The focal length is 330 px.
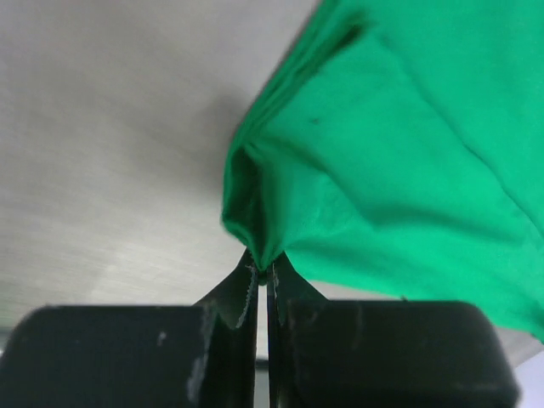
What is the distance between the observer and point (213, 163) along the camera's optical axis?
14.5 centimetres

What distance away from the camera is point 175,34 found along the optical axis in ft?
0.354

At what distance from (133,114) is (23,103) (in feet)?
0.108

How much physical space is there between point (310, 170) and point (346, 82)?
0.135 ft

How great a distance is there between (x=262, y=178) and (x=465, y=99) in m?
0.103

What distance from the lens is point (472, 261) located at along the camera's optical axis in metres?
0.257

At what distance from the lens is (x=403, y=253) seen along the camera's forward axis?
0.727ft

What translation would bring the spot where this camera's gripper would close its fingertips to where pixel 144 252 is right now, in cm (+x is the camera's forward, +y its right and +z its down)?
(1.5, -6.0, 0.5)

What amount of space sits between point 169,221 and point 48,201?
0.049 metres

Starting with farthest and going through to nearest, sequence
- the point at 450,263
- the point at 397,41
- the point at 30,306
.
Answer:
the point at 450,263, the point at 30,306, the point at 397,41

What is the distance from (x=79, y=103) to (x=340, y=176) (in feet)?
0.373

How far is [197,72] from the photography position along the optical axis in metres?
0.118

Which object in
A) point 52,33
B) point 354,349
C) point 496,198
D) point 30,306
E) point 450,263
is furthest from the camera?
point 450,263

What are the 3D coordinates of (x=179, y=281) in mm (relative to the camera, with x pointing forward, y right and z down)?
(187, -52, 43)

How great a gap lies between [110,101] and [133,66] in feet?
0.050

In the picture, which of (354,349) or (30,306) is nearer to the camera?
(354,349)

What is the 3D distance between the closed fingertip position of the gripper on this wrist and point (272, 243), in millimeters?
13

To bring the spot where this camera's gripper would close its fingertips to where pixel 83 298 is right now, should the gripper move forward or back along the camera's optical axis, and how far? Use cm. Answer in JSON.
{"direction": "forward", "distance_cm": 2.2}

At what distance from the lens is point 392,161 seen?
0.553 feet

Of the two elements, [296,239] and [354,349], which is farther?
[296,239]

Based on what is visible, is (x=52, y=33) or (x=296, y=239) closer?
(x=52, y=33)

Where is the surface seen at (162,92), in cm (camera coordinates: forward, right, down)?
(11.9, -3.9, -4.1)

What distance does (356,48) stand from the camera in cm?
12.4

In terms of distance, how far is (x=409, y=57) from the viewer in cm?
13.3

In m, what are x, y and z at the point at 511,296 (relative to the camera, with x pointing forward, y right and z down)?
(0.326, 0.235, 0.089)

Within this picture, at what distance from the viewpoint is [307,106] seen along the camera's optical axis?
13.5 centimetres

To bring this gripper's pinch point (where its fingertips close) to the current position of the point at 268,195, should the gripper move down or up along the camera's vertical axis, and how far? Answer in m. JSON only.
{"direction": "up", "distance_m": 0.023}
